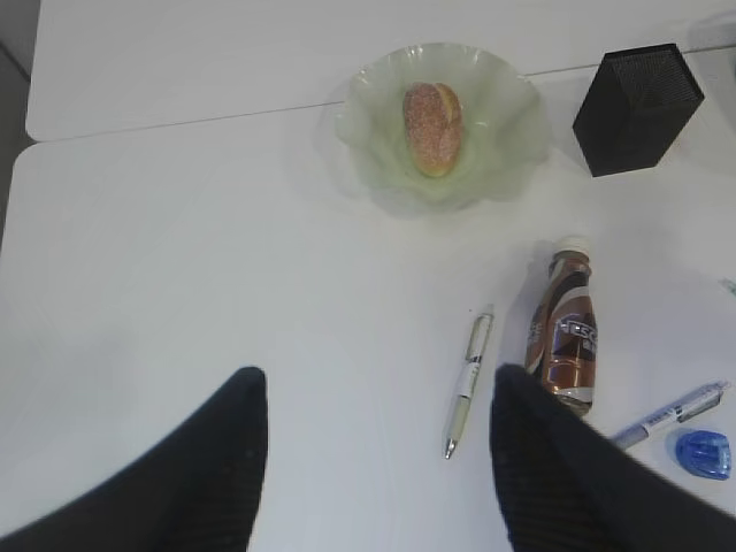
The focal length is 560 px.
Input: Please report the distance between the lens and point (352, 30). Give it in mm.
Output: 721mm or so.
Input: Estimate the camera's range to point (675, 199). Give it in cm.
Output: Around 59.9cm.
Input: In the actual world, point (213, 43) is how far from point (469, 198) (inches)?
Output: About 15.2in apart.
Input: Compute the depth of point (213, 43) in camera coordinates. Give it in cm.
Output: I'd say 71.9cm.
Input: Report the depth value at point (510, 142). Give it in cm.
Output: Point (510, 142) sits about 61.3cm away.
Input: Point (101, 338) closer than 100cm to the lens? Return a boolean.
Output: True
